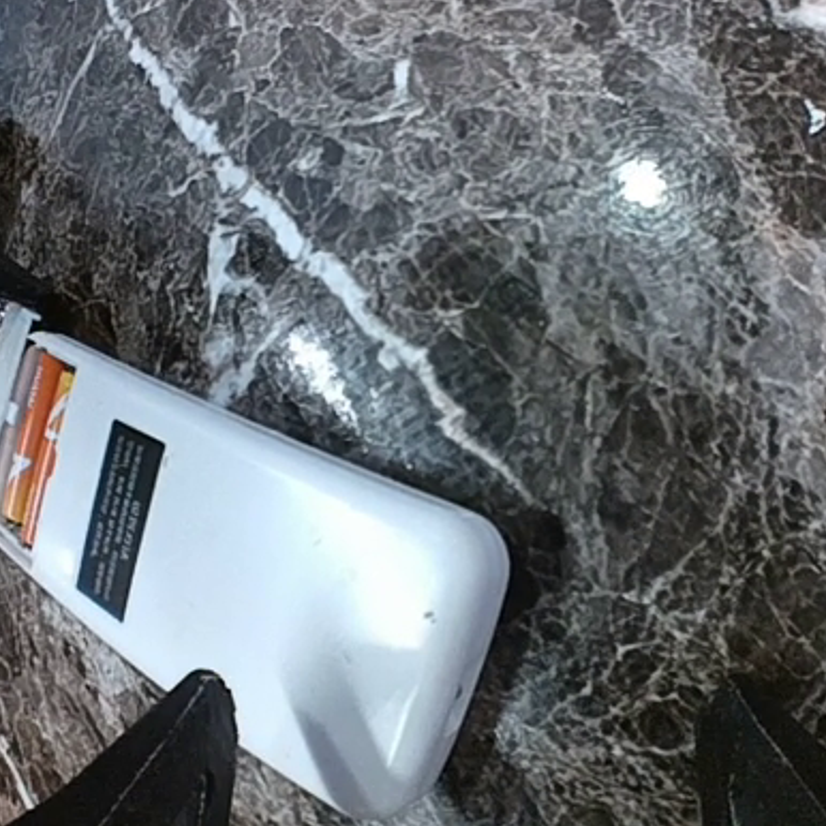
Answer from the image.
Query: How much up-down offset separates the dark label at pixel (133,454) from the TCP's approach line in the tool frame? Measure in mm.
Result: up 12
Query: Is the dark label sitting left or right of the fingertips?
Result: left
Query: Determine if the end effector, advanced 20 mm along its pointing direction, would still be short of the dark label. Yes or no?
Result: Yes.
